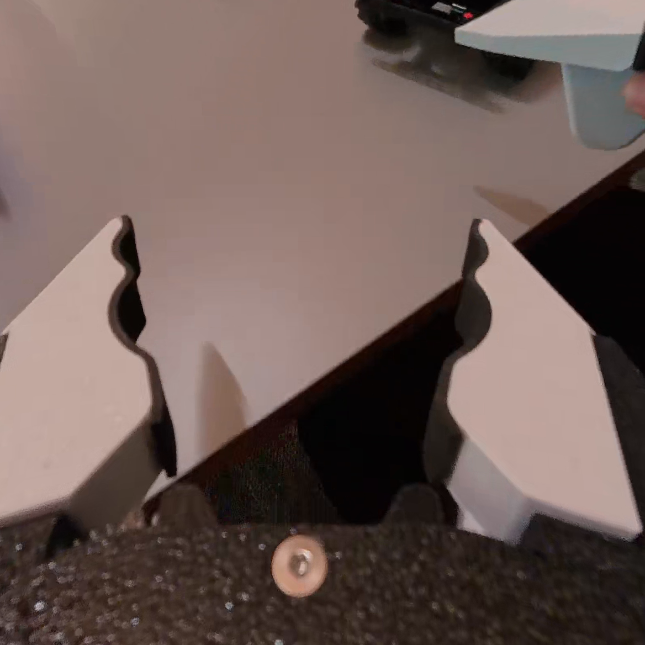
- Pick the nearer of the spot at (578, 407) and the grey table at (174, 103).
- the spot at (578, 407)
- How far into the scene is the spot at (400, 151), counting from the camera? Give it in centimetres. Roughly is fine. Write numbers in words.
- twenty-four centimetres
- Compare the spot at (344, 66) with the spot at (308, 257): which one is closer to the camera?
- the spot at (308, 257)
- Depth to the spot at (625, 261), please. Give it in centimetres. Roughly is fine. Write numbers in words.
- twenty-five centimetres
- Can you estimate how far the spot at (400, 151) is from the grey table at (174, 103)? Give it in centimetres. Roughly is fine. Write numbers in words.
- fourteen centimetres
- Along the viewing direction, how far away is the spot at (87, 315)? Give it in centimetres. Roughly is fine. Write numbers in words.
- nine centimetres
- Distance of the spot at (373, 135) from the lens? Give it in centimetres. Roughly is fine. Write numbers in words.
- twenty-four centimetres
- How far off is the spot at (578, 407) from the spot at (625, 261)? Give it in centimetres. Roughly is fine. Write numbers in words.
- twenty-one centimetres
